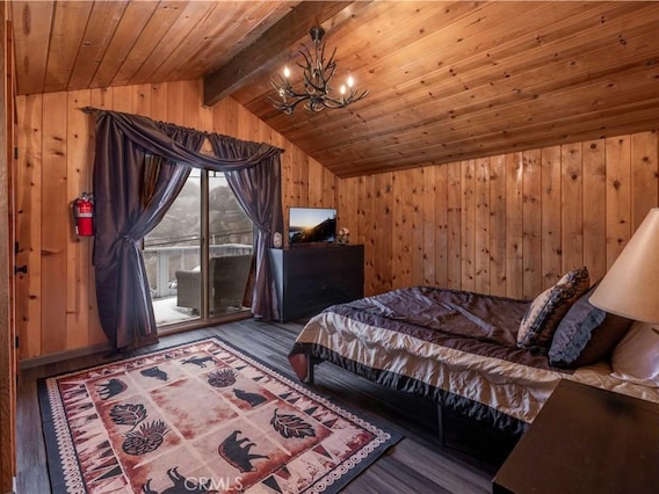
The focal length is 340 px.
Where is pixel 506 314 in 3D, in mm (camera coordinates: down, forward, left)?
(509, 2500, -1335)

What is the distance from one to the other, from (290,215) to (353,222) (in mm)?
1154

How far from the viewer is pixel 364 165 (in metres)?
4.77

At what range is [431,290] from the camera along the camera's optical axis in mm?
3301

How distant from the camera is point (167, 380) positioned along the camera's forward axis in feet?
8.66

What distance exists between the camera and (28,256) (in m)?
2.95

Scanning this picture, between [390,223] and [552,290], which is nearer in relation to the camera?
[552,290]

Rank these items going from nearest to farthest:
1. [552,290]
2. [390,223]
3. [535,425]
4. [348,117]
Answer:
[535,425], [552,290], [348,117], [390,223]

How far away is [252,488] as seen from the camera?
5.17 ft

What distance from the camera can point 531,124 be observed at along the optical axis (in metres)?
3.13

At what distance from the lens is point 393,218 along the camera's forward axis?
4.78 metres

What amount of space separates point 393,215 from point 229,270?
237 cm

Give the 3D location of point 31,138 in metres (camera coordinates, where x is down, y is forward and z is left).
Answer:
(-0.92, 2.93, 2.52)

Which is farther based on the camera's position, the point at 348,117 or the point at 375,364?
the point at 348,117

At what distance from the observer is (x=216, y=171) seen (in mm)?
4010

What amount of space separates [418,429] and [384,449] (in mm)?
294

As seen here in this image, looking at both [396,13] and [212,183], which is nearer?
[396,13]

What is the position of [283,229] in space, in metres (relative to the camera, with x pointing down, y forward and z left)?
(-0.25, 4.59, 0.61)

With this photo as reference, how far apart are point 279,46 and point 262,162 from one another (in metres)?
1.69

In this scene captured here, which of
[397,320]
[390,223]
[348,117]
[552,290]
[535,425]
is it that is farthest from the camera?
[390,223]

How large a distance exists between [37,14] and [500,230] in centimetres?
413

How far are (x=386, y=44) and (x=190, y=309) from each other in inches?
142

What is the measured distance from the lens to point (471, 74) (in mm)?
2792
